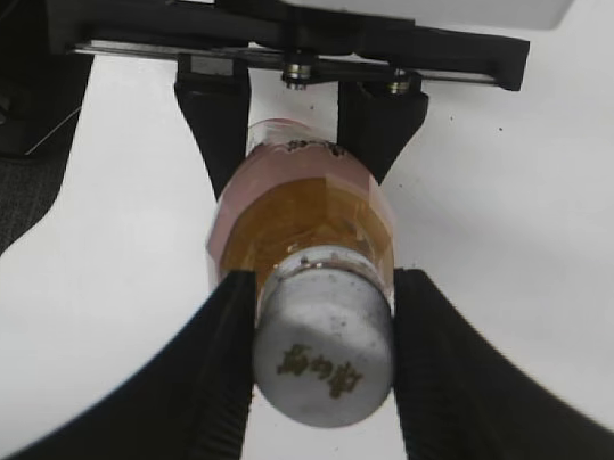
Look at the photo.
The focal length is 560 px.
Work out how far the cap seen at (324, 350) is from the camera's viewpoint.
The distance from the camera to the cap seen at (324, 350) is 11 centimetres.

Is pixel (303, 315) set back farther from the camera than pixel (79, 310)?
No

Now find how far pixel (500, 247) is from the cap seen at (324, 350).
As the crow flies, the cap seen at (324, 350) to pixel (500, 247) is 27 centimetres.

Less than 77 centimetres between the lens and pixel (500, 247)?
Yes

